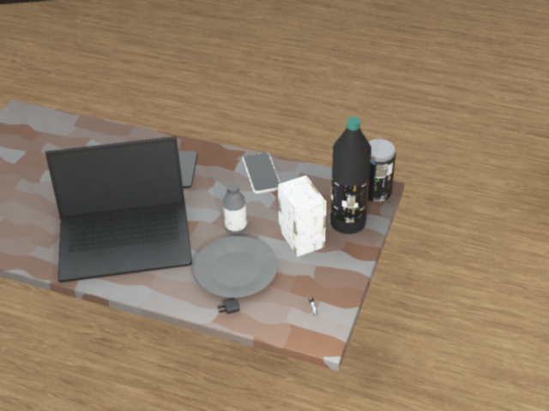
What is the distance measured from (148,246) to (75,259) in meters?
0.172

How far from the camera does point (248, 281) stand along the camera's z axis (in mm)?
1876

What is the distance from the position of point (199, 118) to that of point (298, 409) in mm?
1621

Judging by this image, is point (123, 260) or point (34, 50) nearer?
point (123, 260)

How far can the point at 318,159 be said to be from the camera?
11.636 feet

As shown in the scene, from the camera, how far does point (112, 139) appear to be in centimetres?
227.7

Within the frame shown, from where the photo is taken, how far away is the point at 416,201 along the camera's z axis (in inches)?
131.42

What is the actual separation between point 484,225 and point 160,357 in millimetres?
1363

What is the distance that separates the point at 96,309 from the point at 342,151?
57.56 inches

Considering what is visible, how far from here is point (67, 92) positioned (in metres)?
3.960

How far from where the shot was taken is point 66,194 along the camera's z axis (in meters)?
1.994

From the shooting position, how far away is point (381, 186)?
2025 millimetres

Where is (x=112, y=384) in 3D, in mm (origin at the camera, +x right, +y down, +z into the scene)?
(-536, 596, 2714)

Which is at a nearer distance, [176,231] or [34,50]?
[176,231]

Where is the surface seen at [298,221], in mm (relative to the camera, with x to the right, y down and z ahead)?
(55, 36, 1858)

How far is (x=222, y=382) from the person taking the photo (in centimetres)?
271.3

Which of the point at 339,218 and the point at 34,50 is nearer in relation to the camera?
the point at 339,218
